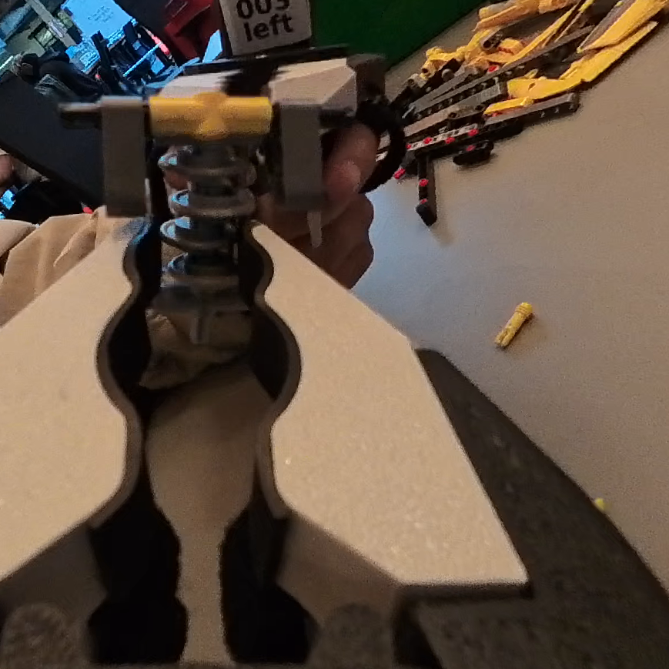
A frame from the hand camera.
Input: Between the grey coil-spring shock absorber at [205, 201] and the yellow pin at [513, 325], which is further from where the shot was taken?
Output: The yellow pin is farther.
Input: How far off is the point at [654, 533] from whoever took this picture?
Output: 19.8cm or so.
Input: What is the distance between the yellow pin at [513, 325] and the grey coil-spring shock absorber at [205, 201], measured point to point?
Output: approx 17.7cm
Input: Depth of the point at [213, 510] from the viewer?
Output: Its depth is about 30.4cm.
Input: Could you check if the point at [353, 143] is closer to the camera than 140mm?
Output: no
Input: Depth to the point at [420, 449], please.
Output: It's roughly 8.3cm from the lens.
